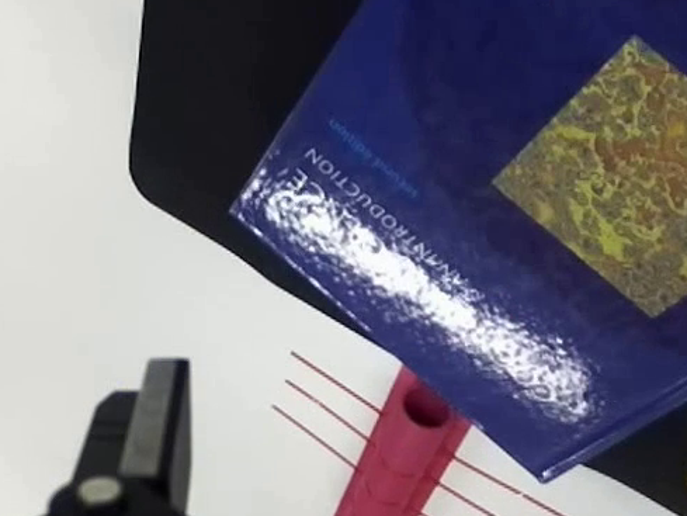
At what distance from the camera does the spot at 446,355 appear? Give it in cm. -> I'd estimate 40.6 cm.
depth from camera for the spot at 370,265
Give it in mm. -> The depth is 401 mm.
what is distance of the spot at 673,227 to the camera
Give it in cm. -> Looks like 32.8 cm.
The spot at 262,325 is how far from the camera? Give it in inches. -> Close to 20.8 in.
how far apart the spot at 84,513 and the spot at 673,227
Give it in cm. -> It comes to 26.2 cm.
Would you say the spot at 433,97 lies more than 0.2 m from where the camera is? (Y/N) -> Y
